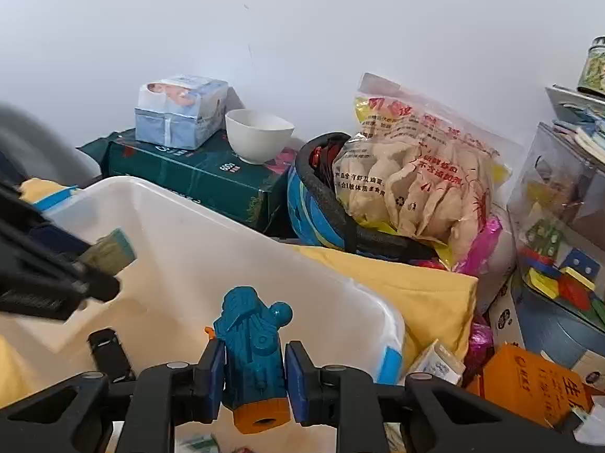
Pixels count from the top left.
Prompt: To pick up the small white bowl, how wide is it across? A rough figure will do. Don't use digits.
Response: nine centimetres

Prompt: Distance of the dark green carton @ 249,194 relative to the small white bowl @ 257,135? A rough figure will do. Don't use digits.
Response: nine centimetres

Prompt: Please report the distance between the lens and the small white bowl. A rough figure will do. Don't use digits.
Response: fifty-two centimetres

